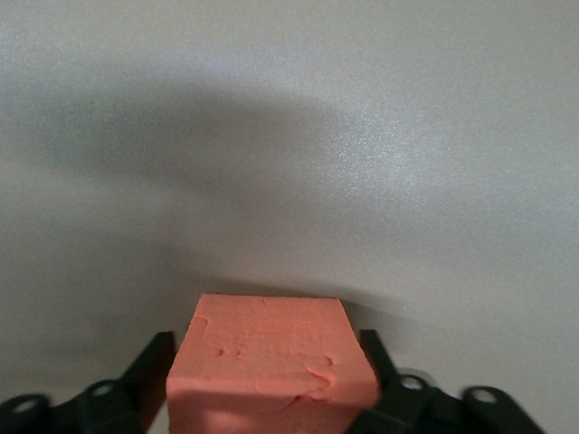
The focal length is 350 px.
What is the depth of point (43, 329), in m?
0.15
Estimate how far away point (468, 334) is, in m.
0.17
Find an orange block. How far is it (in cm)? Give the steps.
Position in the image: (266, 365)
Endpoints: (174, 363), (368, 363)
Size in pixels = 368 − 174 = 194 px
True size ≈ 6.3 cm
Depth = focal length × true size / size in pixels = 350 × 6.3 / 194 = 11.4 cm
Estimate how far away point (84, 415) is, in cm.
9.8
